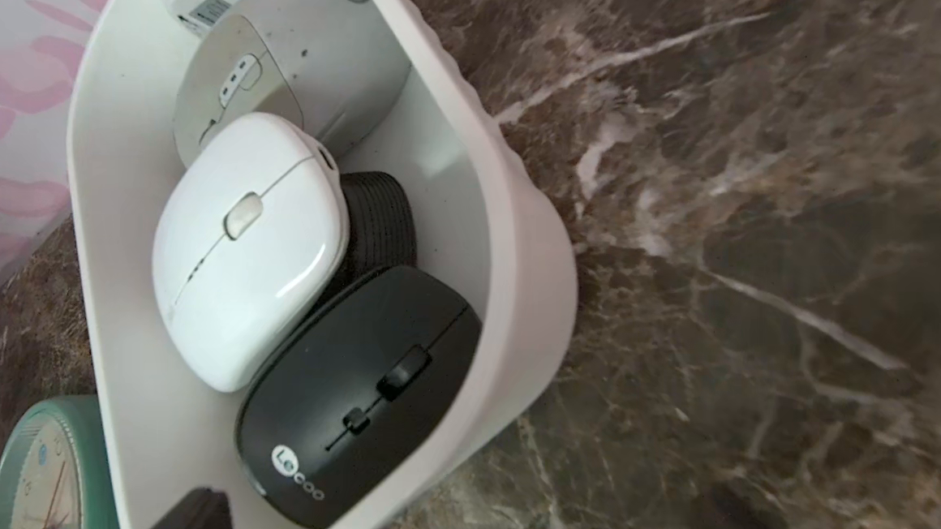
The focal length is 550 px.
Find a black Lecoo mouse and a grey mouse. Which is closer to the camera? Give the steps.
Black Lecoo mouse: at (361, 395), depth ~ 15.9 cm
Grey mouse: at (294, 75), depth ~ 19.2 cm
Compare the depths: 15.9 < 19.2
Answer: black Lecoo mouse
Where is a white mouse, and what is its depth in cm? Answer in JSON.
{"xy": [246, 247], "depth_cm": 16.6}
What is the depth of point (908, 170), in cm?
12.7
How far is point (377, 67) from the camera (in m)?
0.203
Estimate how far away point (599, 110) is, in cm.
17.5
